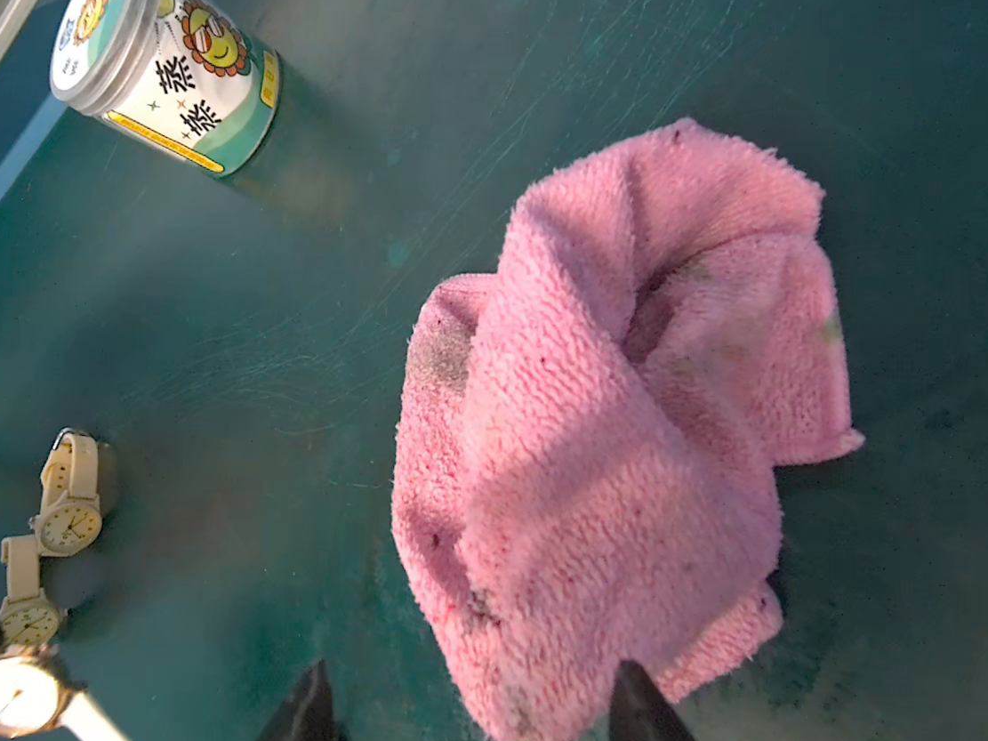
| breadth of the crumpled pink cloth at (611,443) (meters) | 0.13 |
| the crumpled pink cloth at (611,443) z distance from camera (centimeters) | 12 |
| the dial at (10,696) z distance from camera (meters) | 0.19 |
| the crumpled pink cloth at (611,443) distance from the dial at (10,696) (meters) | 0.21 |
